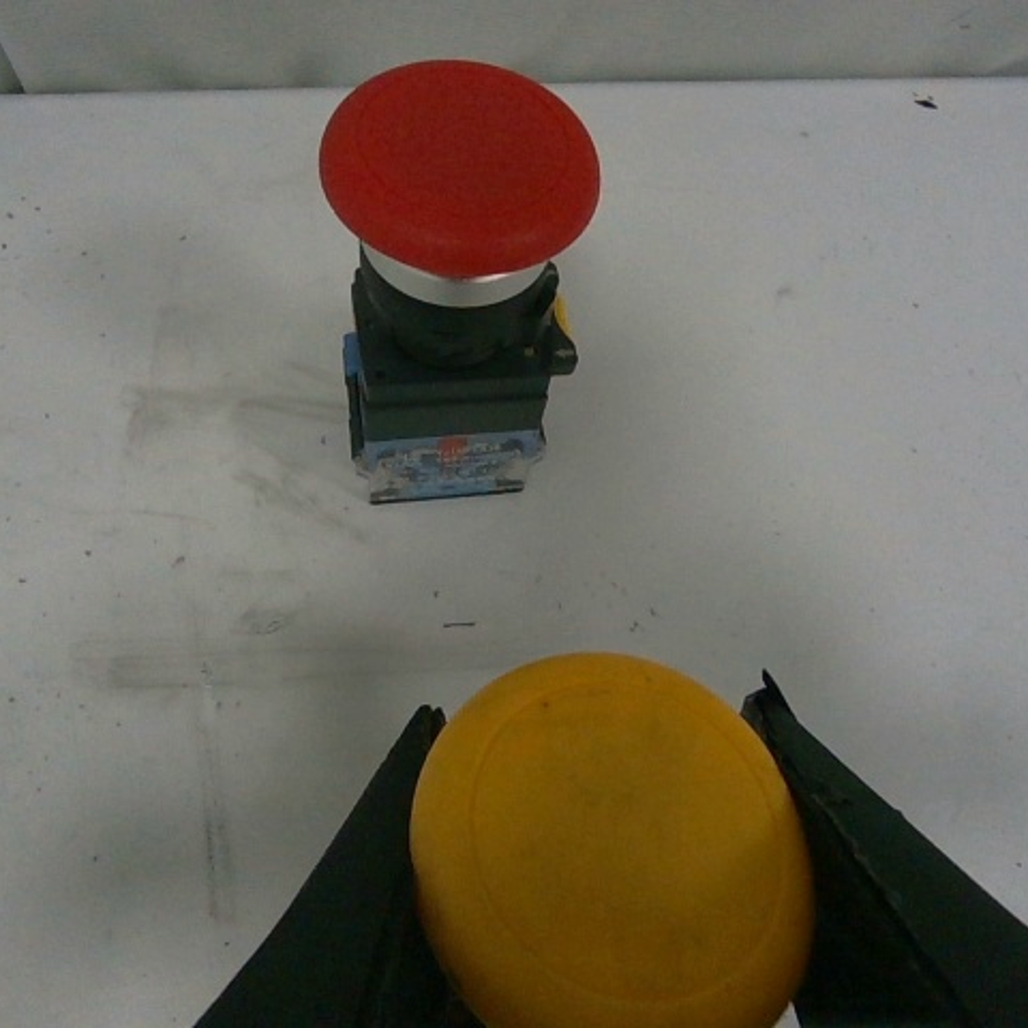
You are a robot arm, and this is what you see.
Operator: If the red-capped button at x=457, y=165 is the reference, is the yellow button at x=609, y=851 farther from the camera or closer?
Robot: Closer.
Operator: Does the red-capped button at x=457, y=165 have a width above 0.8 inches?
Robot: Yes.
Operator: On the screen, to get to the yellow button at x=609, y=851, which vertical direction does the red-capped button at x=457, y=165 need to take?
Robot: Down.
